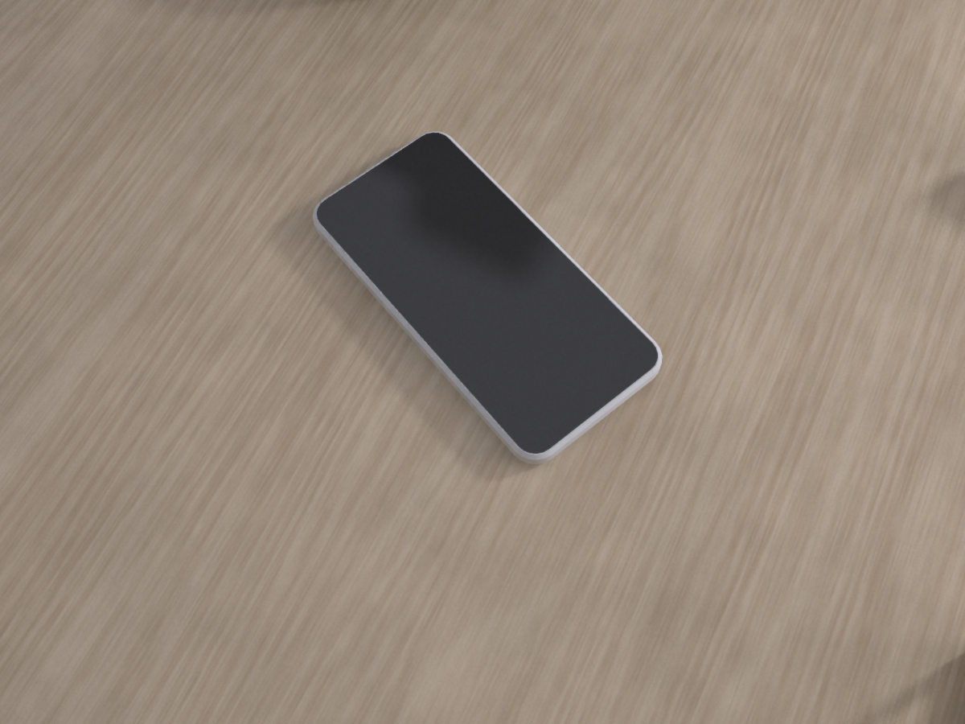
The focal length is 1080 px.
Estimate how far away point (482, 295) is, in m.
0.454
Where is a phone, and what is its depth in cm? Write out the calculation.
Position in the image: (488, 296)
Opposite edges: (420, 348), (548, 235)
Apparent size = √((548 − 420)² + (348 − 235)²) = 171 px
Real size ≈ 7.6 cm
Distance from the camera = focal length × real size / apparent size = 1080 × 7.6 / 171 = 48.0 cm
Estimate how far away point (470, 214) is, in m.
0.472
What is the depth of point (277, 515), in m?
0.423
